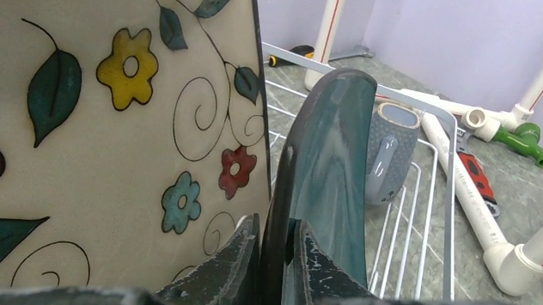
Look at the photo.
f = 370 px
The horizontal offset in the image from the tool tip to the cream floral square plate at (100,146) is 7.1 cm left.
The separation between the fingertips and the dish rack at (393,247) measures 25.9 cm.
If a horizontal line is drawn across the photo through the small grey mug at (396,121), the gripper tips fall below it.
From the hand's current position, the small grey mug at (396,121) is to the right.
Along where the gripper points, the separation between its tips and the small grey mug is 18.4 cm.
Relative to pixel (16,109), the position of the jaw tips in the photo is lower.
